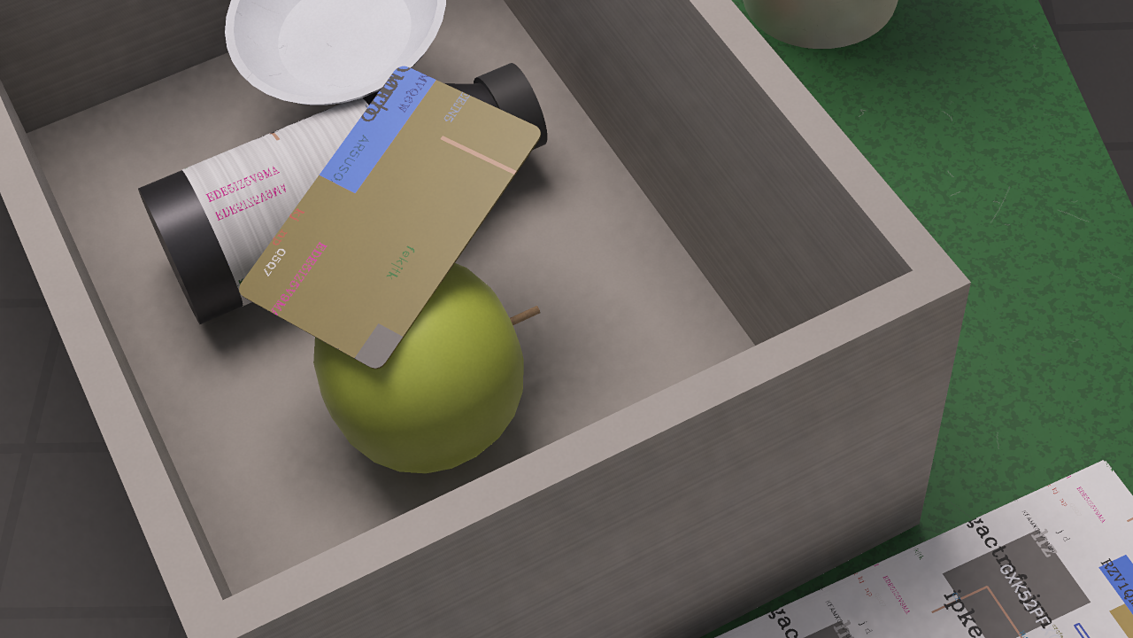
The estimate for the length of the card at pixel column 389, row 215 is 8.5 cm.
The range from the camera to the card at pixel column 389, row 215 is 49.5 cm.
